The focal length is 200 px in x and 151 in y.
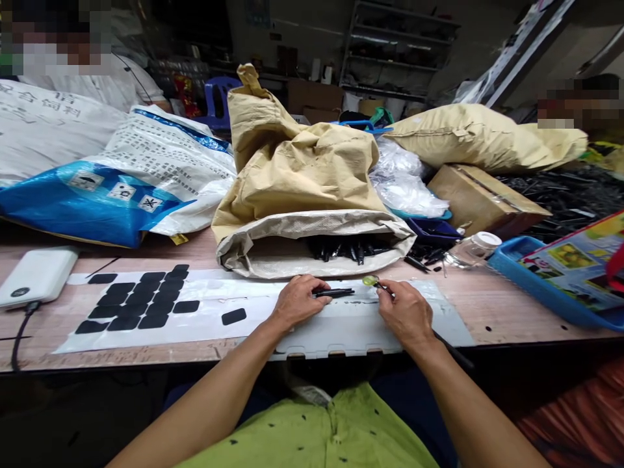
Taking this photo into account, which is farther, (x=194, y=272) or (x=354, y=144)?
(x=194, y=272)

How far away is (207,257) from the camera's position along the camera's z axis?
0.50 m

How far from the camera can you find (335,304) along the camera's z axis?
41.0 cm

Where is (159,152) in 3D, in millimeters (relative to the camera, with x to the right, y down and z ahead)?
(-389, -278, 554)

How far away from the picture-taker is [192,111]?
8.463 ft

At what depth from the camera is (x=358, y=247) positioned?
0.51 meters

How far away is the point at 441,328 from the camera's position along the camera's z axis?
0.38 meters

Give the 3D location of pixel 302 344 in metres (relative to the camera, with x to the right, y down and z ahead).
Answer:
(-0.016, 0.247, 0.350)

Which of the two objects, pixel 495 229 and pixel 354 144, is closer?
pixel 354 144

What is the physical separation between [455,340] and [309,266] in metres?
0.34

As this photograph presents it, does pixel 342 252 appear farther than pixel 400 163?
No

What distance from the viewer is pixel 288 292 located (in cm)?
37.3

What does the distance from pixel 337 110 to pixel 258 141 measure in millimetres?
3255

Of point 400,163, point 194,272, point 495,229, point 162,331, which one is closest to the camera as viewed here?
point 162,331

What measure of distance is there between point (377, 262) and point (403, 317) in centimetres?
18.6

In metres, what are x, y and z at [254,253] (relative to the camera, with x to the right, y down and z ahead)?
(-0.130, 0.060, 0.485)

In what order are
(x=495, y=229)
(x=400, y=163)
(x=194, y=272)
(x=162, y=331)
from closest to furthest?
(x=162, y=331) < (x=194, y=272) < (x=495, y=229) < (x=400, y=163)

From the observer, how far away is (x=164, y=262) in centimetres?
47.6

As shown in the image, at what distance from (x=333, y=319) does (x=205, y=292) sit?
257 mm

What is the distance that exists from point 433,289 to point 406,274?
7.0cm

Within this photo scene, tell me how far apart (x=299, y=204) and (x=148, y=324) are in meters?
0.39

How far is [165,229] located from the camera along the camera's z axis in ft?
1.43

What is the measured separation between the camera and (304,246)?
1.744 ft
